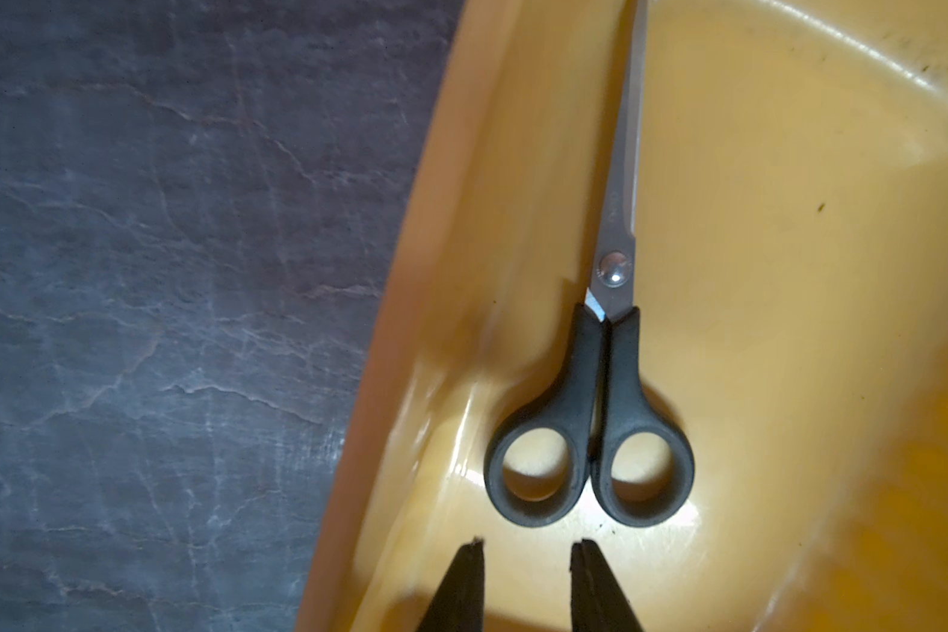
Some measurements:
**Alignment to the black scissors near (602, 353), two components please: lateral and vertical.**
The offset is 2.1 centimeters to the right and 3.0 centimeters up.

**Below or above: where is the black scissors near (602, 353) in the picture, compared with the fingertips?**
In the picture, the black scissors near (602, 353) is above the fingertips.

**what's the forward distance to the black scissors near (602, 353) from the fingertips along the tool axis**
Around 3.9 centimeters to go.

